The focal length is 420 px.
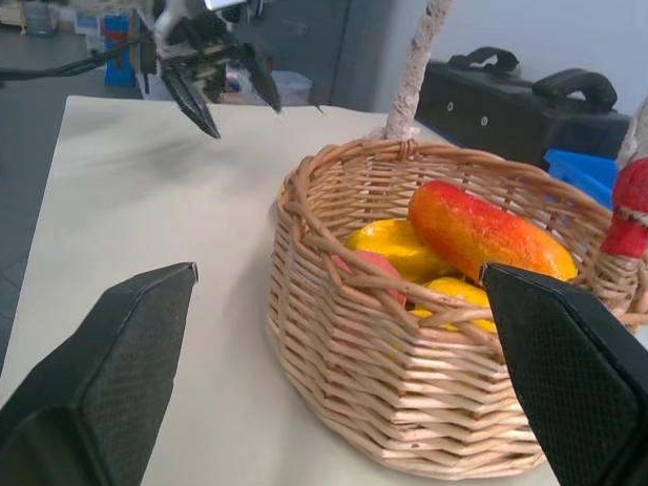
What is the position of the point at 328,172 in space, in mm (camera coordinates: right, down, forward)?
(2, -47, 276)

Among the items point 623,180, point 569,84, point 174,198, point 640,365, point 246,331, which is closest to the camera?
point 640,365

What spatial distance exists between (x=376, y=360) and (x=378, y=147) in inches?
7.27

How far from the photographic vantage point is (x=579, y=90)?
626 millimetres

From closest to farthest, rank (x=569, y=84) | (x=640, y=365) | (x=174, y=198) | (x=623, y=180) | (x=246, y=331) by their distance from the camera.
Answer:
1. (x=640, y=365)
2. (x=623, y=180)
3. (x=246, y=331)
4. (x=174, y=198)
5. (x=569, y=84)

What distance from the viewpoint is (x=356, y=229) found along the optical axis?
1.082 feet

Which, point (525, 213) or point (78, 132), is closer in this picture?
point (525, 213)

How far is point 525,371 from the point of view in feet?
0.264

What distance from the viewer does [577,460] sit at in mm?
65

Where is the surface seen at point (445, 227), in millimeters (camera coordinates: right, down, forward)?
(77, -10, 265)

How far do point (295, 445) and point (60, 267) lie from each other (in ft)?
0.709

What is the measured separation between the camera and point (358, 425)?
196mm

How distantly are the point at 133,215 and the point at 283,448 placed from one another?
25.6cm

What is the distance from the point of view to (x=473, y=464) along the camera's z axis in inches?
7.49

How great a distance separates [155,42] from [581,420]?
0.389 metres

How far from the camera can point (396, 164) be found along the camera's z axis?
1.083ft

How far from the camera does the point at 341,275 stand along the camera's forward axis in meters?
0.178

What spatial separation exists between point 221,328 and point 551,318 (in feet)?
0.743

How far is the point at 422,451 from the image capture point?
188 mm

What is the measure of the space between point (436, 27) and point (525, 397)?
0.849ft

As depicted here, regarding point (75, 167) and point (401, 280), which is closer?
point (401, 280)

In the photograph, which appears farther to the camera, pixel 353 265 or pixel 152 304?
pixel 353 265

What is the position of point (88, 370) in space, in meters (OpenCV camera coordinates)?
(-0.032, 0.018, 0.056)
